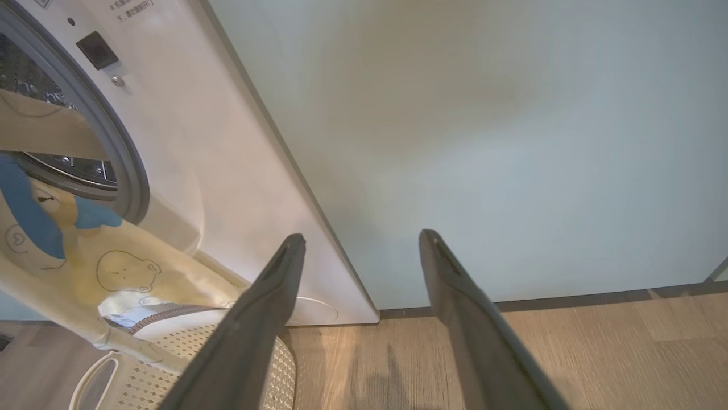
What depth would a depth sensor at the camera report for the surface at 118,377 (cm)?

42.5

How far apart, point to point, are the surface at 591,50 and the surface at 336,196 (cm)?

20.8

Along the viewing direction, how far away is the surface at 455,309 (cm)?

7.7

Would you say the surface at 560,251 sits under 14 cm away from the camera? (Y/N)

N

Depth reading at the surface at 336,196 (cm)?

26.1

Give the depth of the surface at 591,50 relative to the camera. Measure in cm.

16.0

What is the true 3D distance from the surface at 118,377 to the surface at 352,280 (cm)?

41.8

